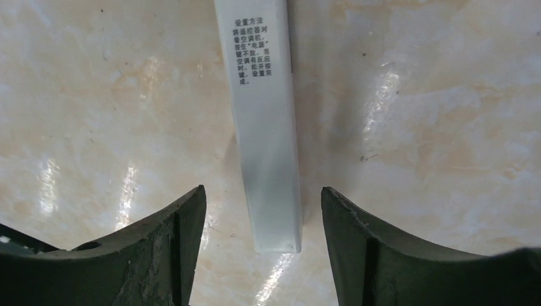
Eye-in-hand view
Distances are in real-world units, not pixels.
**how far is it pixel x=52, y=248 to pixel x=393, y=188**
0.277 metres

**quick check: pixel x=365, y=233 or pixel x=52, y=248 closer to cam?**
pixel x=365, y=233

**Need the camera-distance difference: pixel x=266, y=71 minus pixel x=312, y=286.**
-0.083 metres

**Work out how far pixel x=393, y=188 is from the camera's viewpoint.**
0.162 metres

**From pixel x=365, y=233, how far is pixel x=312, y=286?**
0.139 metres

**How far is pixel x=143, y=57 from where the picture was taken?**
0.154 metres

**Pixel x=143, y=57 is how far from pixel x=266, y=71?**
0.078 metres

